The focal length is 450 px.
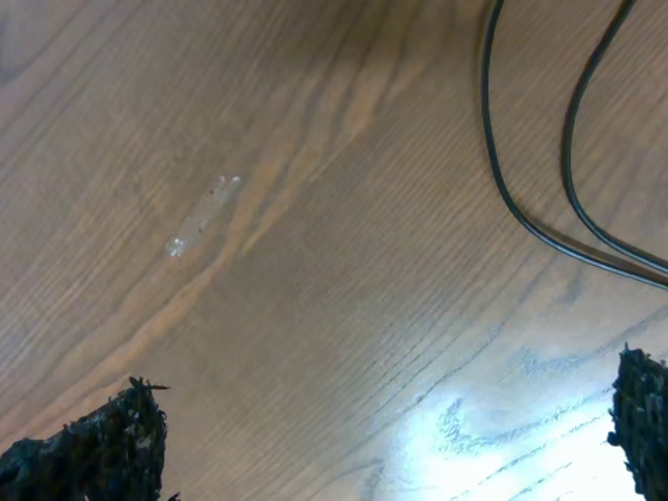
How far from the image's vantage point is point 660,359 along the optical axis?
267mm

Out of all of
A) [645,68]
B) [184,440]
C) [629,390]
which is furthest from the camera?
[184,440]

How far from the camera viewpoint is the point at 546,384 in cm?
28.9

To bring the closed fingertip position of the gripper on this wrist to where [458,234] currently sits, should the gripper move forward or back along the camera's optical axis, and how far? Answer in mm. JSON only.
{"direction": "forward", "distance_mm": 205}

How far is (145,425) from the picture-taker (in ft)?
0.31

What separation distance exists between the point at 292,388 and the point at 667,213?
280 millimetres

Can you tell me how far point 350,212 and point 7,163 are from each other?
0.30m

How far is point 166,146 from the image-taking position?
1.177 ft

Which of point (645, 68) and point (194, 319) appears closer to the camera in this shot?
point (645, 68)

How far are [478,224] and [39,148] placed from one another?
1.178ft

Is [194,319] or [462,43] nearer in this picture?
[462,43]

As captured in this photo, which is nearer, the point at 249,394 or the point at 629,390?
the point at 629,390

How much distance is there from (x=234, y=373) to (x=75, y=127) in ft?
0.78

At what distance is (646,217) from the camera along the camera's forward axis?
0.868 ft

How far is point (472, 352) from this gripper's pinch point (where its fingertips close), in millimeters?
227

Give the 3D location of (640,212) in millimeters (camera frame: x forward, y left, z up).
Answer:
(265, -192, 24)

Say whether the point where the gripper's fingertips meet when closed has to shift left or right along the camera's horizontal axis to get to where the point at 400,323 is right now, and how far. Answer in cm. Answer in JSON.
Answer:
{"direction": "right", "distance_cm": 3.9}

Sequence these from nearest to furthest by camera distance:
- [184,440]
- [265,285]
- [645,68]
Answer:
[645,68]
[265,285]
[184,440]

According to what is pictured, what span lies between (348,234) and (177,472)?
9.47 inches

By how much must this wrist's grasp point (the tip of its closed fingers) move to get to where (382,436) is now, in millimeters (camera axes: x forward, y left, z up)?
(229, -27, -100)

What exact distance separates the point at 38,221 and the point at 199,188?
0.505 ft

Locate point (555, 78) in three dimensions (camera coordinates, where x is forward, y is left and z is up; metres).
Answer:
(0.276, -0.142, 0.110)

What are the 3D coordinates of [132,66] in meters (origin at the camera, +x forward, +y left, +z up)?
(0.363, 0.155, 0.144)

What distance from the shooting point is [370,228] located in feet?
1.04

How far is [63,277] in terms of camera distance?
394mm

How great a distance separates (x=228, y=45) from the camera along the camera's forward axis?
1.111 ft

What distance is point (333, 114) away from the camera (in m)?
0.32
